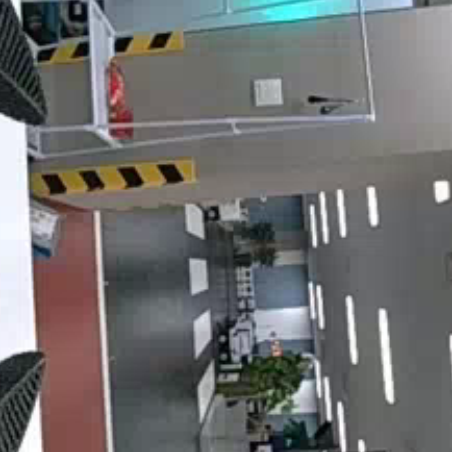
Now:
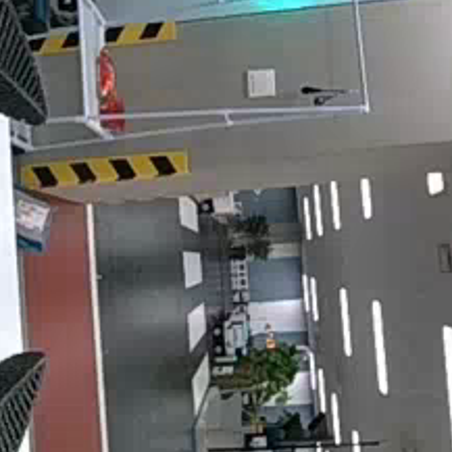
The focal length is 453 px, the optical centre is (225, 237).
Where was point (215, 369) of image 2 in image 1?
[220, 377]
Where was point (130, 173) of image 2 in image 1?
[138, 181]
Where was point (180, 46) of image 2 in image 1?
[187, 56]
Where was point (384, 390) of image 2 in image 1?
[390, 398]
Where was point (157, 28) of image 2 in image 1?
[165, 38]
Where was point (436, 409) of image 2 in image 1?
[443, 418]
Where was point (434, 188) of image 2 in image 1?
[440, 196]
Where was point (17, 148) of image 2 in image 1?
[27, 156]
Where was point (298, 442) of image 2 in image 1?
[304, 451]
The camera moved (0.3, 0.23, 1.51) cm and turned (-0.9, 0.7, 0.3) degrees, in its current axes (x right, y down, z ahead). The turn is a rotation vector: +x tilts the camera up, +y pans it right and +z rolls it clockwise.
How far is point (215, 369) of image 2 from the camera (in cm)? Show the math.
Same point in image 1: (220, 377)
Lens distortion: small
Corrected for the turn = (220, 377) rotated by (0.9, -0.7, -0.3) degrees = (215, 369)
Disparity in x = 215 - 215 = 0 px, too small to triangulate
Depth by eye ≈ 893.8 cm
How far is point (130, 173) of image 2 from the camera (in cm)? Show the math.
Same point in image 1: (138, 181)
Lens distortion: small
Corrected for the turn = (138, 181) rotated by (0.9, -0.7, -0.3) degrees = (132, 174)
Disparity in x = 132 - 130 = 2 px, too small to triangulate
Depth by eye ≈ 209.2 cm
